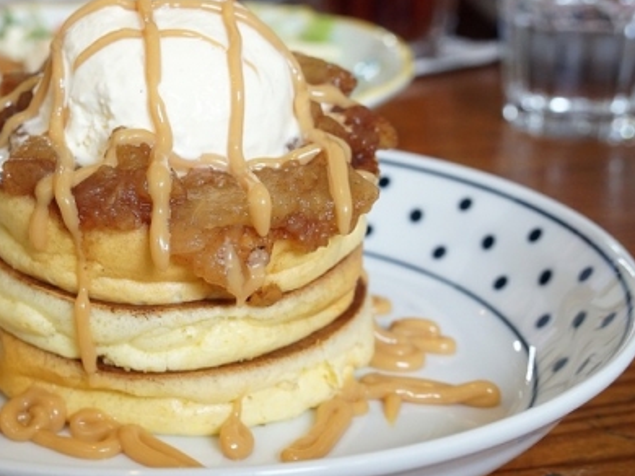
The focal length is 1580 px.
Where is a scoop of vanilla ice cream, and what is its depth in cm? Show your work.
Position in the image: (179, 82)
Endpoints: (52, 59), (290, 88)
Size in pixels = sqrt((290 - 52)^2 + (88 - 59)^2) = 240 px
Actual size ≈ 5.7 cm
Distance = focal length * actual size / size in pixels = 1580 * 5.7 / 240 = 37.5 cm
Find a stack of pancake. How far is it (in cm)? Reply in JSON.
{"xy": [175, 219], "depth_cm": 35.9}
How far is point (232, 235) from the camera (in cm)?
35.9
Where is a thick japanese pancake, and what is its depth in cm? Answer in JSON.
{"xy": [153, 321], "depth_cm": 36.9}
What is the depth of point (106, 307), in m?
0.372
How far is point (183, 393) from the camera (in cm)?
37.6
